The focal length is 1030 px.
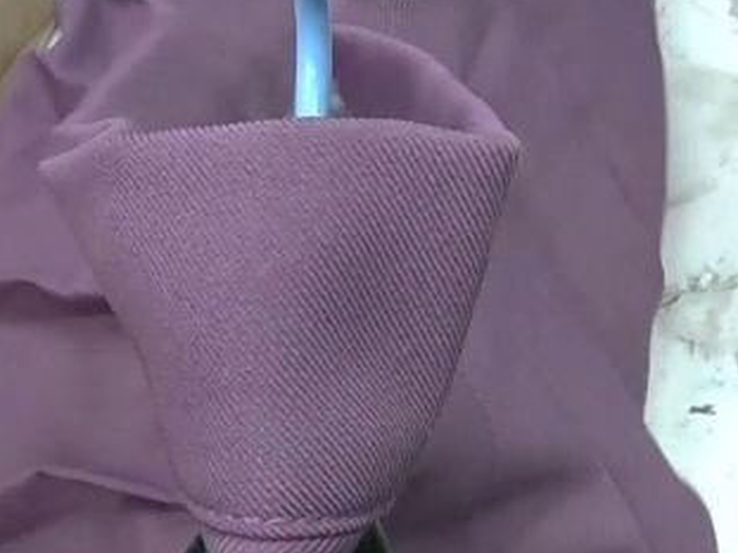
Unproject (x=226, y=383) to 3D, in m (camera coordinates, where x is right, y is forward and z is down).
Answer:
(-0.014, 0.097, 0.010)

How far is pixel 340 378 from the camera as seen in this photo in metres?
0.097

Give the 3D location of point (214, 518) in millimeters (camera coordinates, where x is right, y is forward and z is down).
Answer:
(-15, 99, 24)

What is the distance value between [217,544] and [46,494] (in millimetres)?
281

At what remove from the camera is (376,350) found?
0.323ft

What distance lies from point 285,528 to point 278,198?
0.032 meters

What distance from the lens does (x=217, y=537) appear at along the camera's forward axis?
0.330ft

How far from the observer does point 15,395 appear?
14.96 inches

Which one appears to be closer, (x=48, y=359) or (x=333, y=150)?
(x=333, y=150)

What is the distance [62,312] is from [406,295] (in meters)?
0.313

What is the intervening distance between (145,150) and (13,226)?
0.323 meters

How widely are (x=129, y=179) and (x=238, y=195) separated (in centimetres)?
1.2

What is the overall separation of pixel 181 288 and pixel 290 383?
0.046 feet

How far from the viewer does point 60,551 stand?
0.352 meters

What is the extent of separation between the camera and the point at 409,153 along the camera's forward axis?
98mm

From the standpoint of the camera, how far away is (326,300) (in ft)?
0.315

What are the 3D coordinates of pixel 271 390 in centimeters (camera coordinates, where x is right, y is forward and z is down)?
(-0.9, 9.6, 1.1)

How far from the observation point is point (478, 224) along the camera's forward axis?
10.1 centimetres

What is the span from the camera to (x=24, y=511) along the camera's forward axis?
0.359 metres
